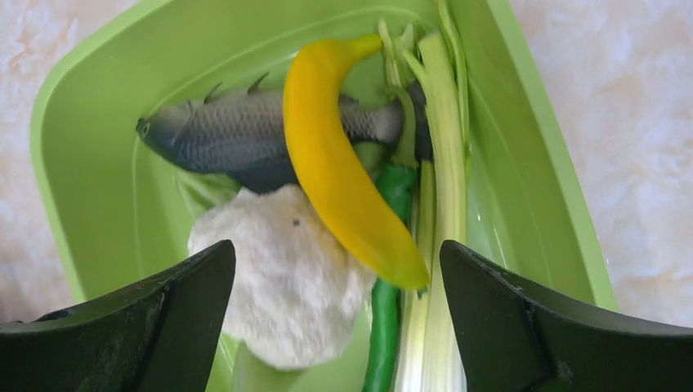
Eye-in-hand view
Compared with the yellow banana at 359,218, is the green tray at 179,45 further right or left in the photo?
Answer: left
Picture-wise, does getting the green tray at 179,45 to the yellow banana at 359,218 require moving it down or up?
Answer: down
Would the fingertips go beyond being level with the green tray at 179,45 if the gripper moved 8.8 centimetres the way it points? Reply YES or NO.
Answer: NO
